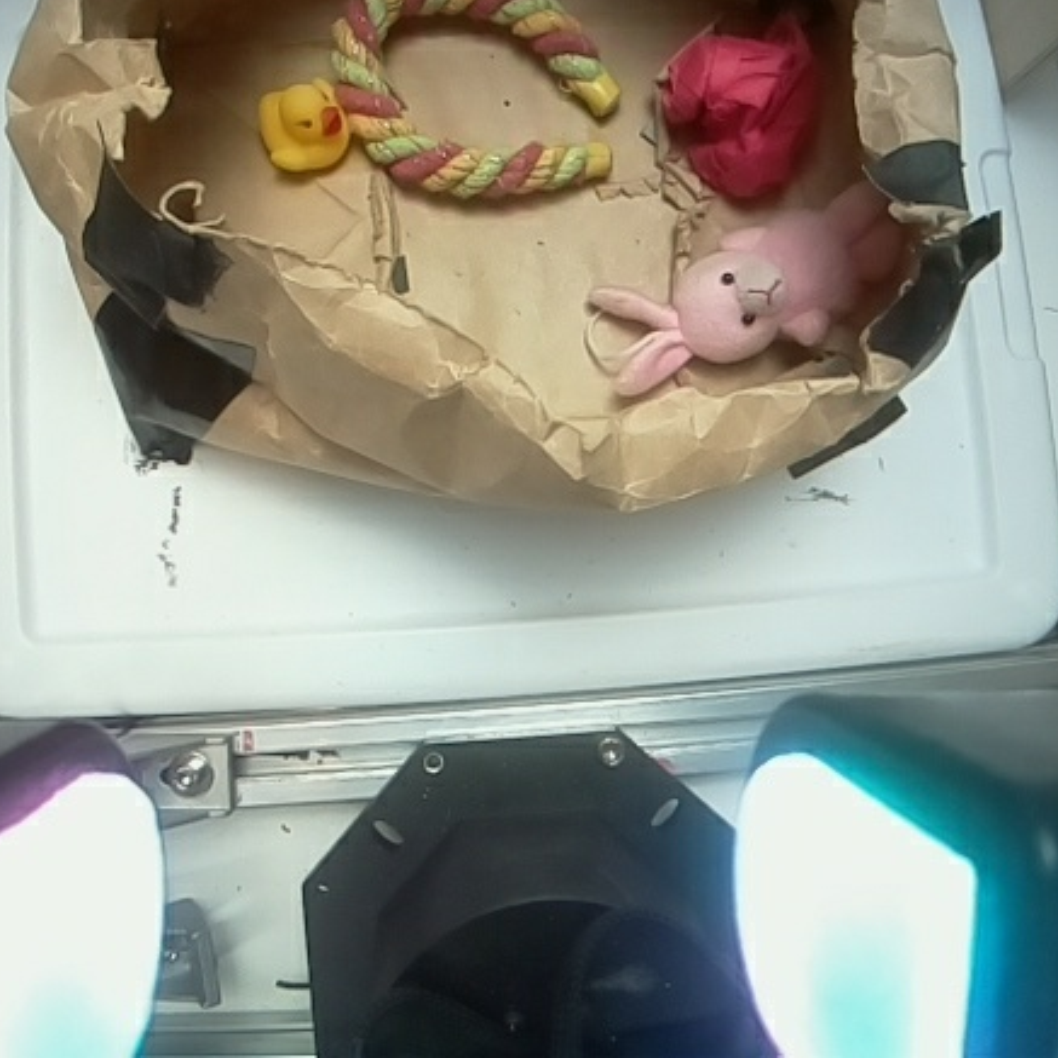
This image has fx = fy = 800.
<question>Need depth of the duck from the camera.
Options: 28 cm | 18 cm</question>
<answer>28 cm</answer>
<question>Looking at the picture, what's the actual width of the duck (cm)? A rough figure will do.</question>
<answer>3 cm.</answer>
